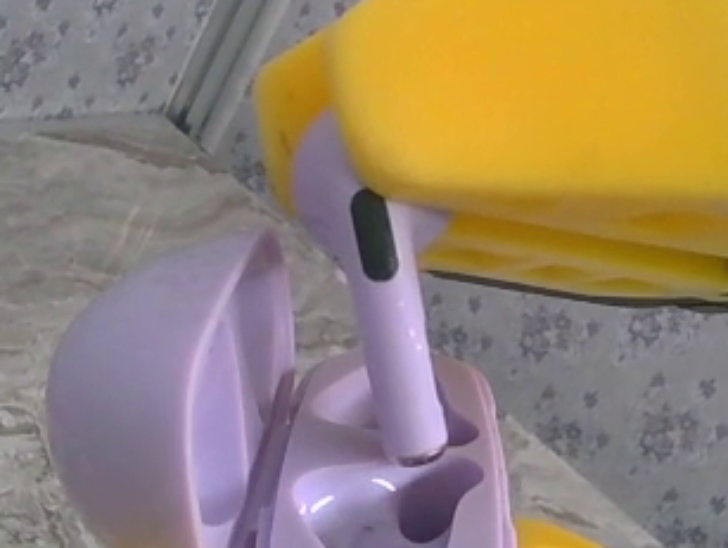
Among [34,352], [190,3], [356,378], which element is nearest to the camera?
[356,378]

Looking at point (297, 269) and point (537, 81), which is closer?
point (537, 81)

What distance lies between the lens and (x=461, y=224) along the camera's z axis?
0.309 feet

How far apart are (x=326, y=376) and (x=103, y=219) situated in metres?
0.539

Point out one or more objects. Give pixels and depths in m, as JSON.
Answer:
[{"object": "lilac earbud", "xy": [390, 319], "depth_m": 0.078}]

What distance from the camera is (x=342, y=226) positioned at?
0.079 metres

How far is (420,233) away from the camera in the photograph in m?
0.084

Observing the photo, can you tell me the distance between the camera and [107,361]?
2.73 inches

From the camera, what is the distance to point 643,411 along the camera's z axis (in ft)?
2.284

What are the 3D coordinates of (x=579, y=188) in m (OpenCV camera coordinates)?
(0.017, -0.007, 0.071)

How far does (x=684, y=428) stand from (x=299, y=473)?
65.8 centimetres

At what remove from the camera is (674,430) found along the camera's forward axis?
2.255 ft

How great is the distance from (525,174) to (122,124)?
2.289ft

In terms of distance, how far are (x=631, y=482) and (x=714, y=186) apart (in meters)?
0.685

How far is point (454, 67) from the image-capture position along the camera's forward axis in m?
0.073

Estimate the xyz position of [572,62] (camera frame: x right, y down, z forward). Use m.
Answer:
(0.016, -0.016, 0.070)

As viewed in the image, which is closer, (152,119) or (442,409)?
(442,409)

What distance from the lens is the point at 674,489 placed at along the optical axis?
69.6cm
